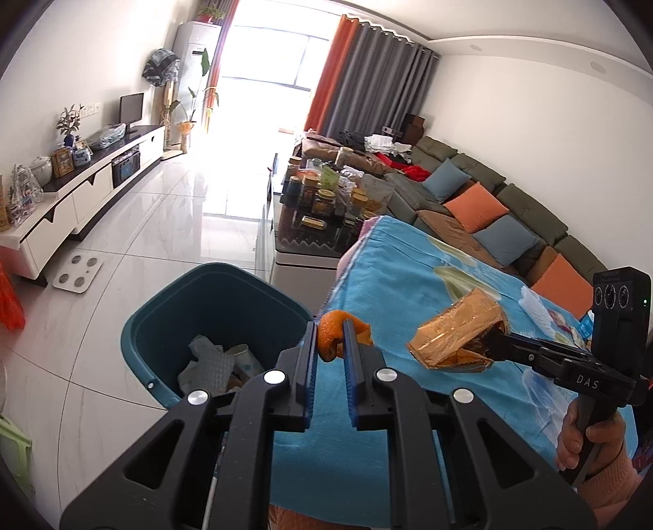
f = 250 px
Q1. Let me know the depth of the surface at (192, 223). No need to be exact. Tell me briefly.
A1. 5 feet from the camera.

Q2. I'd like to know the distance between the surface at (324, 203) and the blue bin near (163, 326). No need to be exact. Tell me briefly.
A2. 3 feet or so.

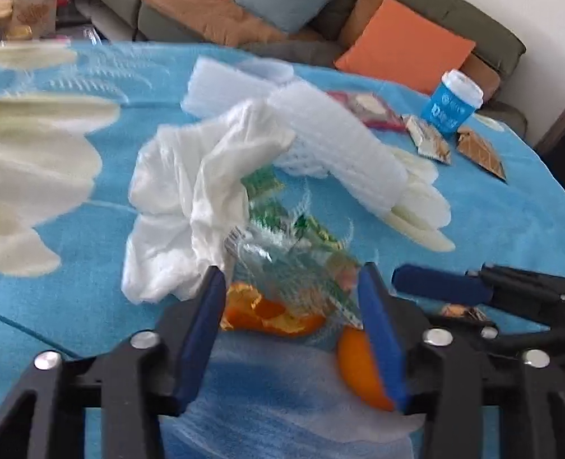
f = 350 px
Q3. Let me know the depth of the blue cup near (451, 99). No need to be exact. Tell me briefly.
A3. 1 foot from the camera.

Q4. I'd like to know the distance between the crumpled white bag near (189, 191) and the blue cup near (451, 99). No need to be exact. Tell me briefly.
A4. 1 foot or so.

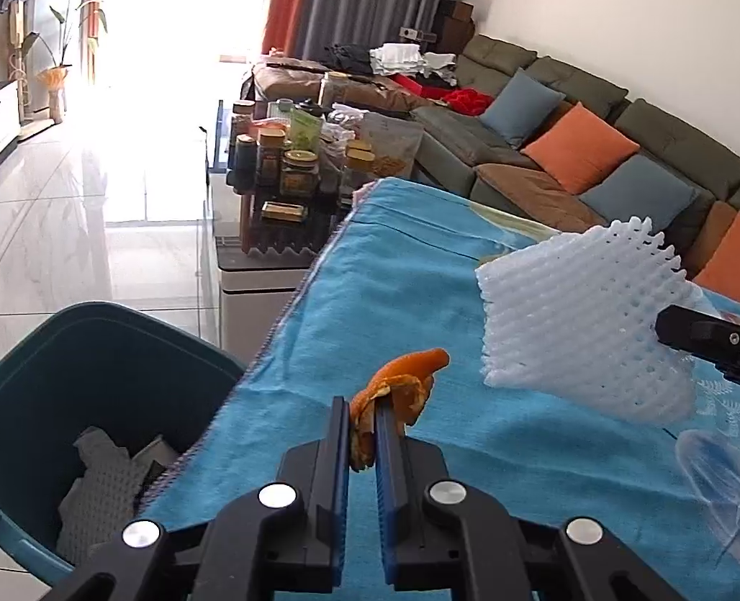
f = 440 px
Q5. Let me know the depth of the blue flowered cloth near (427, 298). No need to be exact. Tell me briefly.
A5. 1 foot from the camera.

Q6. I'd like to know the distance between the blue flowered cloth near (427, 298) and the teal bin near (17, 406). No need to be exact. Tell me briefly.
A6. 1 foot or so.

